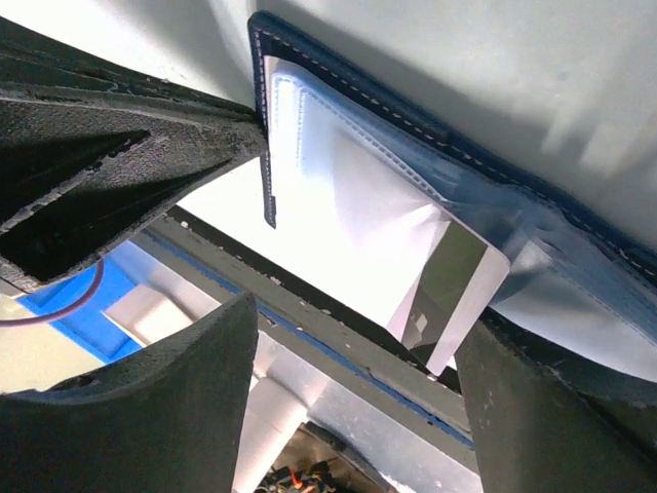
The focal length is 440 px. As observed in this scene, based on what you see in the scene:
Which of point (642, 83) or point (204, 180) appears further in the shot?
point (204, 180)

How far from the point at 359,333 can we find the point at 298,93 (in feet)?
0.515

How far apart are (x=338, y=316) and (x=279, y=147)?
0.131 metres

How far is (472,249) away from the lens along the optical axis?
0.097 meters

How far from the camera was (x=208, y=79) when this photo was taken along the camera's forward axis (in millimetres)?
146

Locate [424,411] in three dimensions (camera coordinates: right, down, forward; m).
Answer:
(0.059, 0.101, 0.267)

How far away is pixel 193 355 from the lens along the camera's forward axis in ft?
0.303

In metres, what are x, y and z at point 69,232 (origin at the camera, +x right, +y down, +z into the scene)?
(-0.080, -0.004, 0.140)

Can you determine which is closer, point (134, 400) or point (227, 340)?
point (134, 400)

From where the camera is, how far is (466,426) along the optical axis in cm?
24.2

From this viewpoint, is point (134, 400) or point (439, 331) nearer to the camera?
point (134, 400)

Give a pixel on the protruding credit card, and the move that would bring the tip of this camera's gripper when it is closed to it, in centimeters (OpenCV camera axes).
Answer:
[450, 287], offset (2.2, -0.8, -3.8)

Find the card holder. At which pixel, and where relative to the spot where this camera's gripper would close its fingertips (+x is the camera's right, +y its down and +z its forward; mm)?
[368,103], offset (1, -52, -45)

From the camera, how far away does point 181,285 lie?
0.472m

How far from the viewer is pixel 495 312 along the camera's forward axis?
114 millimetres

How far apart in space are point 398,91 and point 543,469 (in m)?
0.082

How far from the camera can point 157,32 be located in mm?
144

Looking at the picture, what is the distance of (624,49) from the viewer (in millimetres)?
66

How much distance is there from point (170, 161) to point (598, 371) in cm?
12.2
